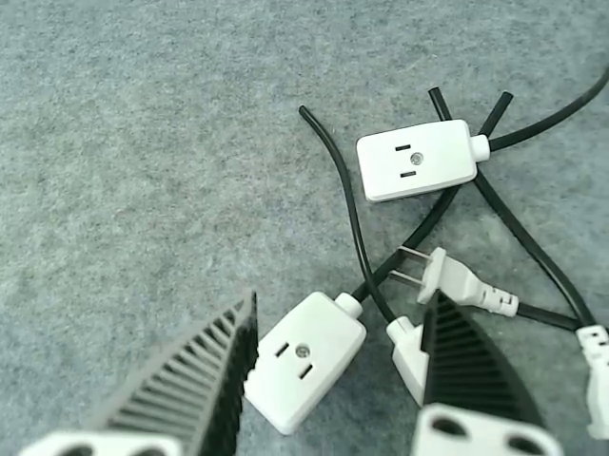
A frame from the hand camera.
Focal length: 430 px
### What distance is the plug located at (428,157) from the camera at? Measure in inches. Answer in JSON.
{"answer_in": 7.5}

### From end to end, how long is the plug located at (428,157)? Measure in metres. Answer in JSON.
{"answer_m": 0.057}

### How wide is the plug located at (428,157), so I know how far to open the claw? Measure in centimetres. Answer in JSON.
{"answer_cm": 3.0}

